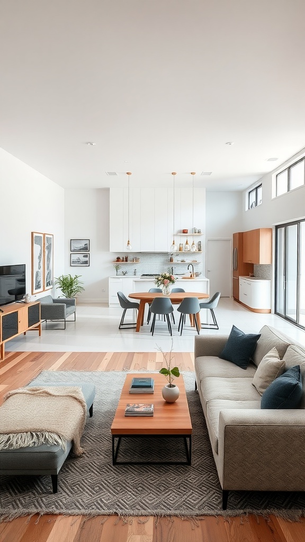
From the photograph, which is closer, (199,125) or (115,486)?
(115,486)

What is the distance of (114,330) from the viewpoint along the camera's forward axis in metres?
7.19

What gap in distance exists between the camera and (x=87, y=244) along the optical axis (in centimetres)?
1082

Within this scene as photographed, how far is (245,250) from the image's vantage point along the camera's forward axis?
10.3 meters

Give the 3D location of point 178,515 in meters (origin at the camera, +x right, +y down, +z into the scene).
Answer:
(0.15, 1.42, 2.14)

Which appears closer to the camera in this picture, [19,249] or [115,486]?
[115,486]

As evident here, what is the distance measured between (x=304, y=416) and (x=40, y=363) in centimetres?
374

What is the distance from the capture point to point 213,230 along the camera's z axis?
37.8 ft

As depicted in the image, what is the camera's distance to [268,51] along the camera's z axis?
3371 millimetres

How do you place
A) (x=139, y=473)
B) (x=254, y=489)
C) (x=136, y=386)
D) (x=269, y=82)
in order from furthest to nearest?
(x=269, y=82) > (x=136, y=386) > (x=139, y=473) > (x=254, y=489)

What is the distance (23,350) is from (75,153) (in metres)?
3.61

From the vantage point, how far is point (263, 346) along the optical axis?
3354 millimetres

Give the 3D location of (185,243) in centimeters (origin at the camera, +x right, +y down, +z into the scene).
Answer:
(93, -77, 1041)

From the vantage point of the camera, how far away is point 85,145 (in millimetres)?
6324

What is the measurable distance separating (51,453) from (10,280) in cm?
421

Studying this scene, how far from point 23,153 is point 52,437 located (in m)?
5.63

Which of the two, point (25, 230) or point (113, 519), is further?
point (25, 230)

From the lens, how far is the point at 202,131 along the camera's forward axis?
5555mm

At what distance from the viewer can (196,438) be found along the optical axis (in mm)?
3012

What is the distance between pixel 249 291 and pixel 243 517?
7460mm

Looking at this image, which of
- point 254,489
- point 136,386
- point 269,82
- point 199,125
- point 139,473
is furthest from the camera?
point 199,125

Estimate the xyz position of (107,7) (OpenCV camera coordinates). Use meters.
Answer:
(-0.34, -1.96, 2.76)

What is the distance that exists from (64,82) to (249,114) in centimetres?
240
